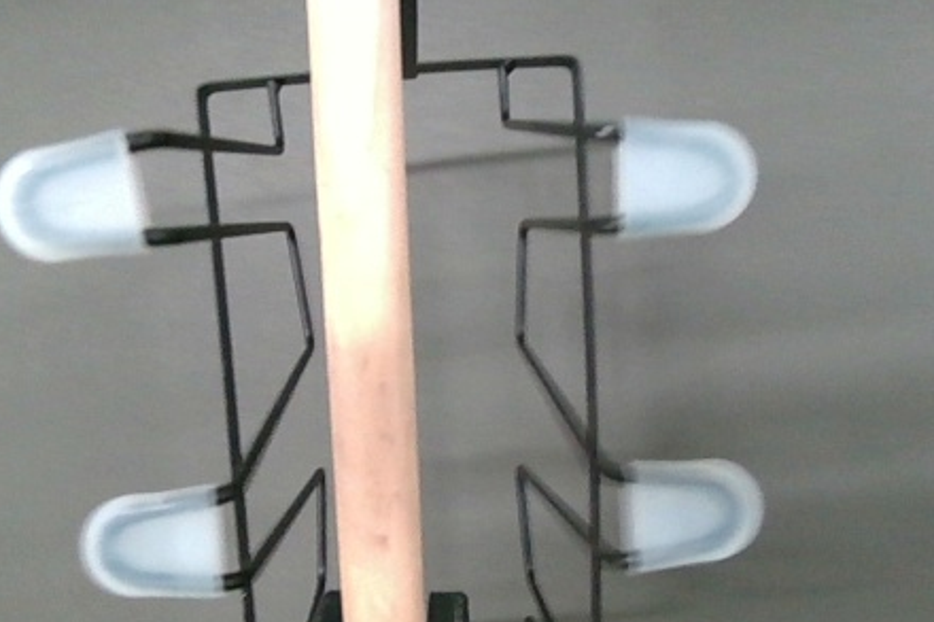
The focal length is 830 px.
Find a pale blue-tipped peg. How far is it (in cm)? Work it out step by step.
Pixel: (66, 198)
Edges: (58, 144), (77, 257)
Span in the image = sqrt((77 - 58)**2 + (257 - 144)**2) = 115 px
Real span ~ 2.1 cm
Depth = focal length * real span / span in the image = 830 * 2.1 / 115 = 15.2 cm
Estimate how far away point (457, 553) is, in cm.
42.6
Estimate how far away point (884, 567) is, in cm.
40.8
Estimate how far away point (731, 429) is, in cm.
40.6
